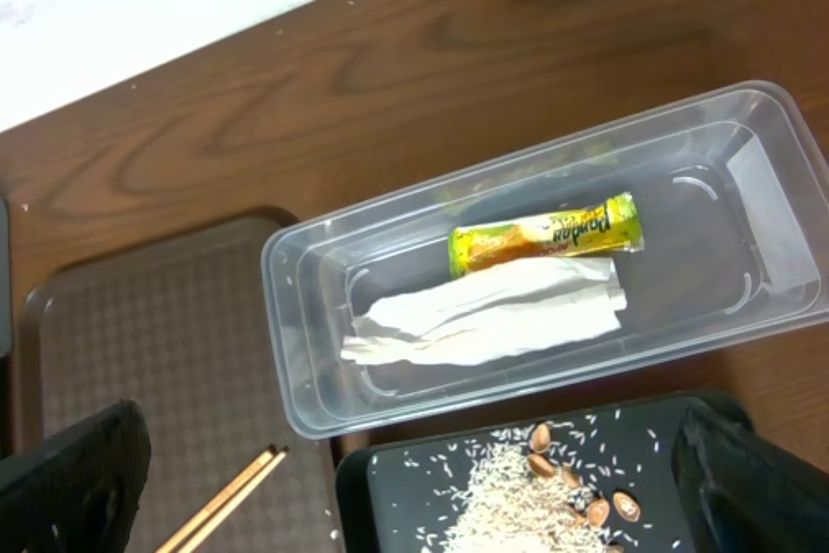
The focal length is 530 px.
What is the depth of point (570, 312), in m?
0.351
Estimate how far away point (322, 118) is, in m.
0.465
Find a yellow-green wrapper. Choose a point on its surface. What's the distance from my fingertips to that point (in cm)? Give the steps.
Where the fingertips would meet: at (402, 451), depth ≈ 9.5 cm
Yellow-green wrapper: at (599, 227), depth ≈ 36.4 cm
Ahead = object depth - fingertip depth = 36.4 - 9.5 = 26.9 cm
Right of the fingertips ≈ 13.4 cm
Down from the fingertips ≈ -5.4 cm
Straight-line distance = sqrt(ahead^2 + right^2 + down^2) = sqrt(26.9^2 + 13.4^2 + (-5.4)^2) = 30.5 cm
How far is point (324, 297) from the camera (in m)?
0.413
